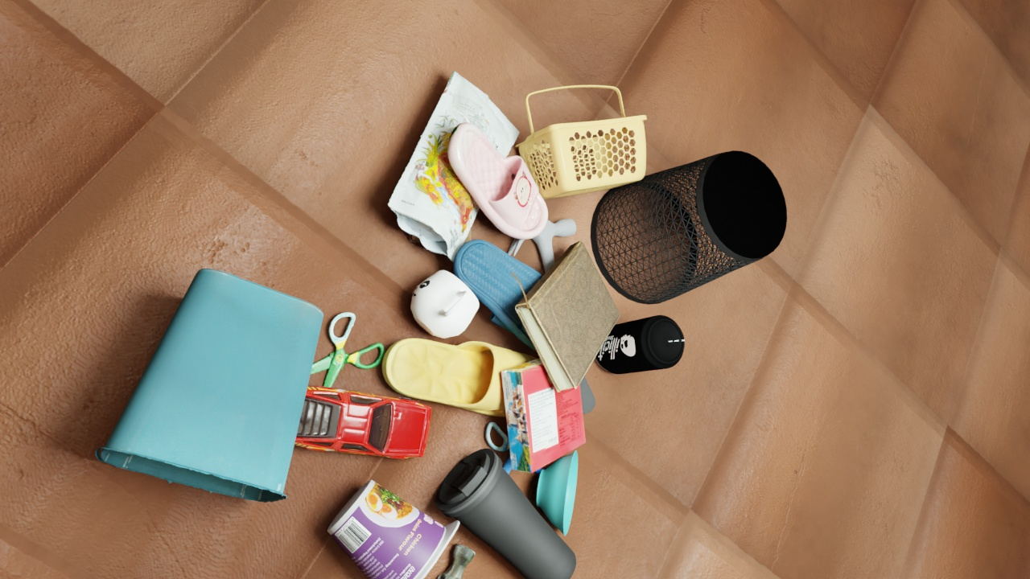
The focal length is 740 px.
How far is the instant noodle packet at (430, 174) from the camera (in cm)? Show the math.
Edge pixels: (489, 97), (417, 240)
Physical size ≈ 23.5 cm
Size in the image = sqrt((489 - 417)^2 + (240 - 97)^2) = 160 px
Depth = focal length * physical size / size in the image = 740 * 23.5 / 160 = 108.7 cm
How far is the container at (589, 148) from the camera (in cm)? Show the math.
Edge pixels: (517, 146), (646, 146)
Physical size ≈ 20.6 cm
Size in the image = 646 - 517 = 129 px
Depth = focal length * physical size / size in the image = 740 * 20.6 / 129 = 118.2 cm
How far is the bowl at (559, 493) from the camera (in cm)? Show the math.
Edge pixels: (574, 451), (563, 535)
Physical size ≈ 12.3 cm
Size in the image = sqrt((574 - 563)^2 + (535 - 451)^2) = 85 px
Depth = focal length * physical size / size in the image = 740 * 12.3 / 85 = 107.1 cm
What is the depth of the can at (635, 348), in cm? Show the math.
Edge pixels: (597, 354), (684, 341)
Physical size ≈ 13.7 cm
Size in the image = sqrt((684 - 597)^2 + (354 - 341)^2) = 88 px
Depth = focal length * physical size / size in the image = 740 * 13.7 / 88 = 115.2 cm
